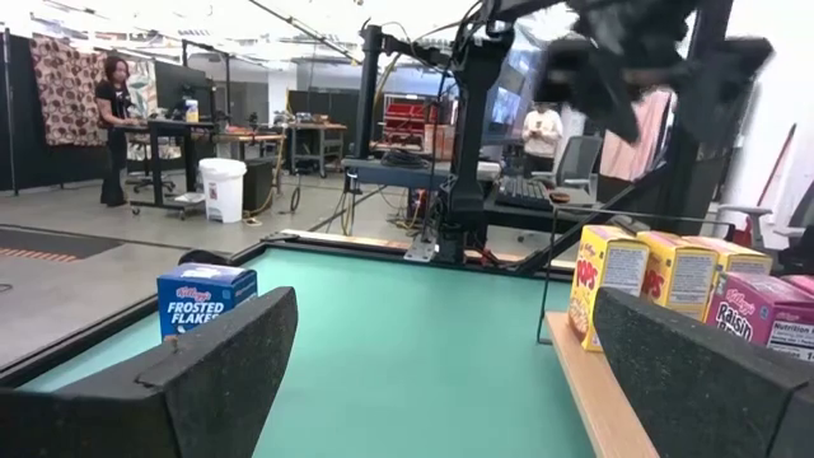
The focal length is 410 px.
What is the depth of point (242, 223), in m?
4.436
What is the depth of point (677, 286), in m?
0.400
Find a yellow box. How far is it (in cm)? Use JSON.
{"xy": [742, 260], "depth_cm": 38.5}
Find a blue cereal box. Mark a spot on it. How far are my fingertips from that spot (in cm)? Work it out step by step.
Where the fingertips would meet: pixel (448, 305), depth ≈ 11.0 cm
Blue cereal box: pixel (201, 288), depth ≈ 35.6 cm
Ahead = object depth − fingertip depth = 35.6 − 11.0 = 24.6 cm
Right of the fingertips ≈ -19.2 cm
Down from the fingertips ≈ 2.8 cm
Straight-line distance = √(ahead² + right² + down²) = √(24.6² + (-19.2)² + 2.8²) = 31.3 cm
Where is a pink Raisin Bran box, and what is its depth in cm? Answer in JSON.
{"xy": [761, 309], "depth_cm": 28.0}
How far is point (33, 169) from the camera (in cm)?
474.6
